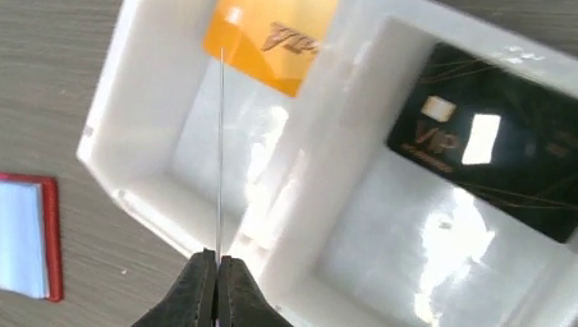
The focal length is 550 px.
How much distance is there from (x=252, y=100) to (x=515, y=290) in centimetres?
17.6

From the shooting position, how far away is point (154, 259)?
0.39 m

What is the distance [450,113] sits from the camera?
0.852ft

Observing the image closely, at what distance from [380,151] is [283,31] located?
0.08 metres

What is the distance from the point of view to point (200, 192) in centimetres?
36.0

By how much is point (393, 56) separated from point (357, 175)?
0.241ft

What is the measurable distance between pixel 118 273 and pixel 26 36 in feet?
0.67

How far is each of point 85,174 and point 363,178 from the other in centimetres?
22.3

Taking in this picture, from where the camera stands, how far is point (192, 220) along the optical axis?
1.087ft

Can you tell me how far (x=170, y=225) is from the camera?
0.32 meters

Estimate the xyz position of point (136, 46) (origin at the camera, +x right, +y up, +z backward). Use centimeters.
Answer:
(-8.1, 6.1, -28.7)

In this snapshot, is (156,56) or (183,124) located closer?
(156,56)

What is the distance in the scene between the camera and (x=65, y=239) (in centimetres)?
42.8

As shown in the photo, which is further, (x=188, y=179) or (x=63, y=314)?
(x=63, y=314)

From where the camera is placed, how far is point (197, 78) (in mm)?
345

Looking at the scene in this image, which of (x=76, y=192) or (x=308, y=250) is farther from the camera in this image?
(x=76, y=192)

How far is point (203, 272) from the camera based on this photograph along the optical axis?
0.396 ft

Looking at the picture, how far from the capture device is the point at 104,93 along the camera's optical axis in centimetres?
29.0

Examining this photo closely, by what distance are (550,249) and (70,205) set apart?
33.1cm

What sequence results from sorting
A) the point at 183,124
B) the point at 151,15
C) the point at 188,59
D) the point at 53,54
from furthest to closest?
the point at 53,54
the point at 183,124
the point at 188,59
the point at 151,15

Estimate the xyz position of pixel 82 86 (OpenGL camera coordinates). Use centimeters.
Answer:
(-15.5, 5.8, -40.5)

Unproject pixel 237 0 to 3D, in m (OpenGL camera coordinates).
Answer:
(-0.029, 0.089, -0.308)

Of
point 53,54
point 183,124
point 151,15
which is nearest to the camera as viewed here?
point 151,15
